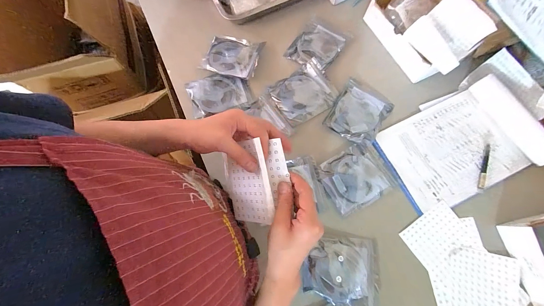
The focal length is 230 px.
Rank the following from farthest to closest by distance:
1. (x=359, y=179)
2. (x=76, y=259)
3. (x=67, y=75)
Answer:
(x=67, y=75) > (x=359, y=179) > (x=76, y=259)

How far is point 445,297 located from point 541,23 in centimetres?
56.7

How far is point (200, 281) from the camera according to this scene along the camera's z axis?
0.221 m

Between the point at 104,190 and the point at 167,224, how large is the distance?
0.204 ft

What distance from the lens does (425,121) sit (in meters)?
0.549

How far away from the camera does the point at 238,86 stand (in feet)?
1.897

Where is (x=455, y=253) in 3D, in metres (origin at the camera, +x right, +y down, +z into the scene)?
(0.373, 0.204, 0.473)

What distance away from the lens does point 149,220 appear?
0.213 m

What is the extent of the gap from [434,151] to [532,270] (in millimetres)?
268

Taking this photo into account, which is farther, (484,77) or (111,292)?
(484,77)

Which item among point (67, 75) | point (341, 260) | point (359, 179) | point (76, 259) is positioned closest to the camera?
point (76, 259)

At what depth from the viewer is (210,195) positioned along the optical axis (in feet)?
1.089

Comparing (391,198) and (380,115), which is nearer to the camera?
(391,198)

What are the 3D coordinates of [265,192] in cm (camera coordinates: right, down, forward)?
(-0.9, 5.6, 33.1)

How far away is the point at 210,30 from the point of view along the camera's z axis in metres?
0.689

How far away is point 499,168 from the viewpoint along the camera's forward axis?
0.516 meters

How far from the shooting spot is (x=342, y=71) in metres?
0.587

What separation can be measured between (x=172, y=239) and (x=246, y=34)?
0.636 meters

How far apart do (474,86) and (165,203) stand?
0.699 m

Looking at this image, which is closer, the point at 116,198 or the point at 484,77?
the point at 116,198

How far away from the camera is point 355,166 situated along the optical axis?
513 millimetres

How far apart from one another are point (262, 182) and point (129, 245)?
7.11 inches

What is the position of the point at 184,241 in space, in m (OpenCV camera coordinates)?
(-0.086, 0.087, 0.230)
